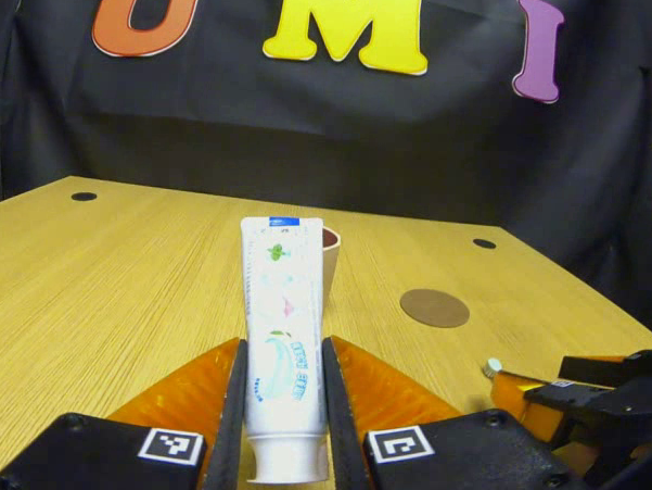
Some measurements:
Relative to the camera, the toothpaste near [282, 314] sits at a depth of 0.13 m.
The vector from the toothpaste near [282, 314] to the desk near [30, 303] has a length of 0.31 m.
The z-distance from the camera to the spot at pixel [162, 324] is 0.30 m.
